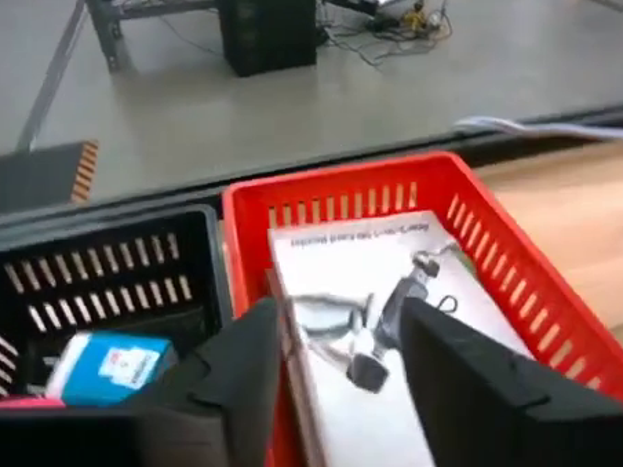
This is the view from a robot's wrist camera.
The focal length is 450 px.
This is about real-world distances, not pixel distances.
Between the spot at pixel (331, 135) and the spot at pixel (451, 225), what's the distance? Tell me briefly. Roughly 5.7 ft.
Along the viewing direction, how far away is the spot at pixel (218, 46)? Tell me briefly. Looks like 8.8 ft.
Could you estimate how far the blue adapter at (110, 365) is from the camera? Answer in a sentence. It's 0.5 ft away.
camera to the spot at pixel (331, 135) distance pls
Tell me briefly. Roughly 6.2 ft from the viewpoint.
